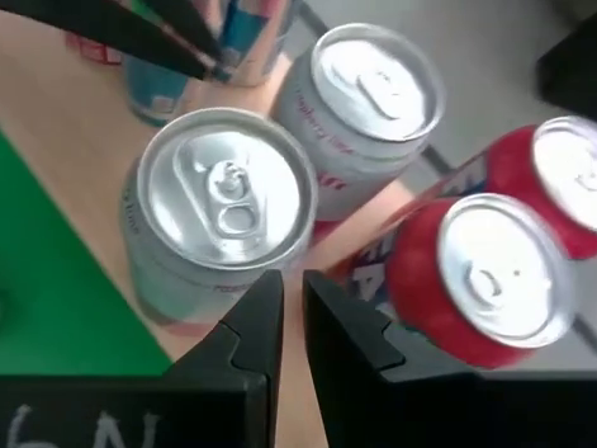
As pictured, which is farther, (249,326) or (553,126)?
(553,126)

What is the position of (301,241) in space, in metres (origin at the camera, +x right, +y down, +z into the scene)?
(0.000, 0.005, 0.123)

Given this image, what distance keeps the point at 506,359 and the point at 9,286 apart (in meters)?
0.354

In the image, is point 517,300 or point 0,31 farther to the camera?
point 0,31

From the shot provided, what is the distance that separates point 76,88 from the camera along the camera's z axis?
0.244 m

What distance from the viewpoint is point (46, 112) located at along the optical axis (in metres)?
0.233

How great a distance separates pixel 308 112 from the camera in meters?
0.149

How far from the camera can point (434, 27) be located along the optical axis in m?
1.939

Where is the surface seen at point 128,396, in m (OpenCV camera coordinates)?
(-0.014, 0.014, 0.033)

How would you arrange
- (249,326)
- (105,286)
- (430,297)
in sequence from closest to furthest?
(249,326) < (430,297) < (105,286)

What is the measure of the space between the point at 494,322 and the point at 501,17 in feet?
8.063

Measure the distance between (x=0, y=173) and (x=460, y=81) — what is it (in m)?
1.884

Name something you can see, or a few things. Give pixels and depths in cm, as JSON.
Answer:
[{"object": "silver-topped can", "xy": [223, 192], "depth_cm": 11.9}]

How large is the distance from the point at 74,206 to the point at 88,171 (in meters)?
0.022

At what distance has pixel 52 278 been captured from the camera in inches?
13.06

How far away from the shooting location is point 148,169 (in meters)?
0.117

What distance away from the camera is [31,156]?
0.728 feet

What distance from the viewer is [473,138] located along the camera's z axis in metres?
1.749
